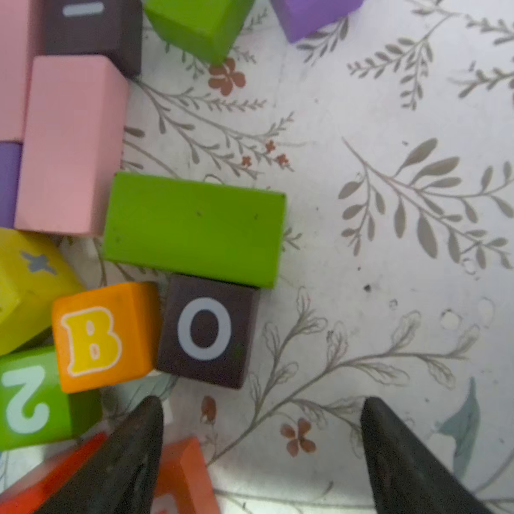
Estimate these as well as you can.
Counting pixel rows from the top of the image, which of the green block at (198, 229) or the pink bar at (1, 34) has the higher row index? the green block
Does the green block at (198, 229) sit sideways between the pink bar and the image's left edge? no
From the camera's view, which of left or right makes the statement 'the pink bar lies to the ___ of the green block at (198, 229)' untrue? right
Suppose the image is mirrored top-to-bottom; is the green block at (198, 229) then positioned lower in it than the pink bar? no
